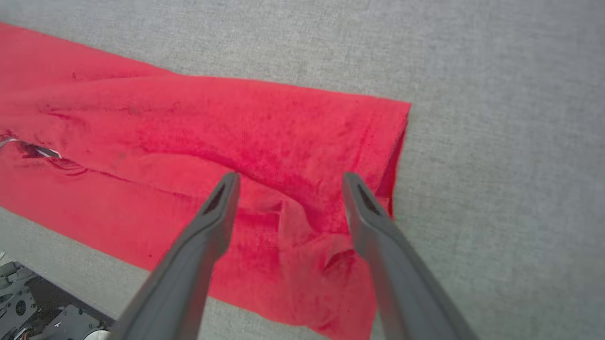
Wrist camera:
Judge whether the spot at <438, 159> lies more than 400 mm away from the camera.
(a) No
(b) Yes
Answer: a
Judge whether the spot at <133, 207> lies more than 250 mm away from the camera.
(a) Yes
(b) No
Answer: b
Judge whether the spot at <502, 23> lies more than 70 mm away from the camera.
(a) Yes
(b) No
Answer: a
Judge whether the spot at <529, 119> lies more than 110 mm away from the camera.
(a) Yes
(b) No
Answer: a
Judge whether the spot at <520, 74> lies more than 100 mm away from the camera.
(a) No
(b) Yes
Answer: b
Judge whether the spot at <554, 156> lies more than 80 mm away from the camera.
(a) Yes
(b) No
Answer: a
